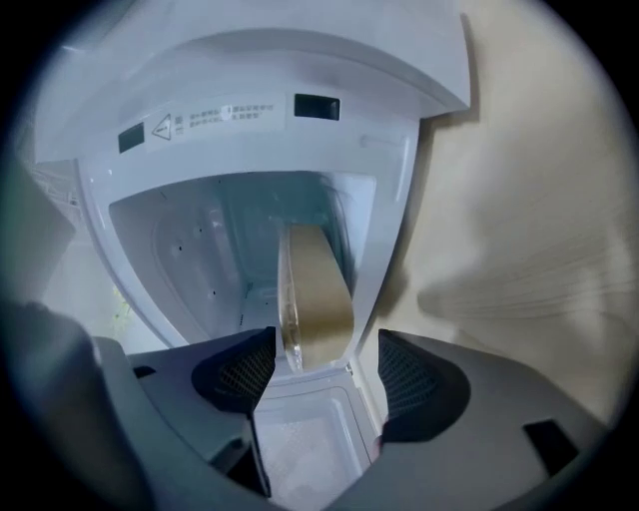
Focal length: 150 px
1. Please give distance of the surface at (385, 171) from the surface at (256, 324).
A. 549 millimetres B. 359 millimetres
B
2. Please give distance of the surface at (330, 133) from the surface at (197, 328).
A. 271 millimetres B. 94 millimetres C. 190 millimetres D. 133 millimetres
A
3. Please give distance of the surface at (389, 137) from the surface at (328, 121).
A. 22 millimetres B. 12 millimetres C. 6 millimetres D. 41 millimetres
D
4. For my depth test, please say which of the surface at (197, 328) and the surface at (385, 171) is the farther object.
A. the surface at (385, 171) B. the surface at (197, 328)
B
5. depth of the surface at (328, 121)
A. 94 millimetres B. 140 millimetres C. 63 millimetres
C
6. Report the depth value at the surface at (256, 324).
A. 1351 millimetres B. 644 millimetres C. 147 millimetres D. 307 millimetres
D
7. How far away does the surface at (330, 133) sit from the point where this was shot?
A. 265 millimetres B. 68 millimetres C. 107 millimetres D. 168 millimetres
B
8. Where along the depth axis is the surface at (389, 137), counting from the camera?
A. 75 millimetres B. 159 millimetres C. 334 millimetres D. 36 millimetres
A
